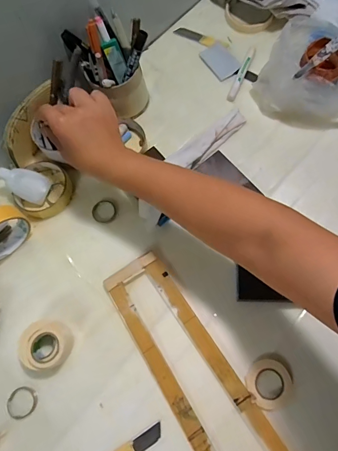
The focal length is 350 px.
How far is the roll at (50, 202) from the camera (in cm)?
51.8
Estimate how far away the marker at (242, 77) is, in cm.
59.0
